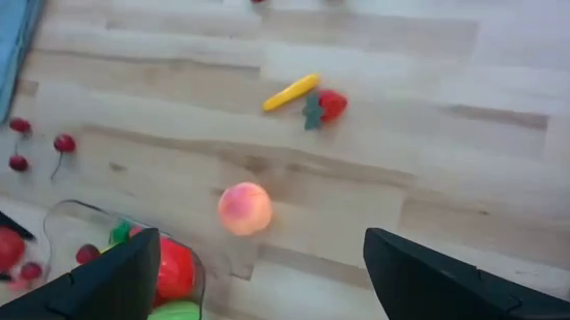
- If you cropped rows off the bottom of the photo one at a time, which of the shiny red ball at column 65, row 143 or the round pink-orange toy peach would disappear first?
- the round pink-orange toy peach
- Would you agree or disagree that, from the camera's view, the shiny red ball is not on the gripper's left?
- disagree
- If a robot correctly reported which side of the round pink-orange toy peach the shiny red ball is on, what did it report, right or left?
- left
- Rejecting the object shown lower in the frame, which of the shiny red ball or the round pink-orange toy peach would be chosen?
- the shiny red ball
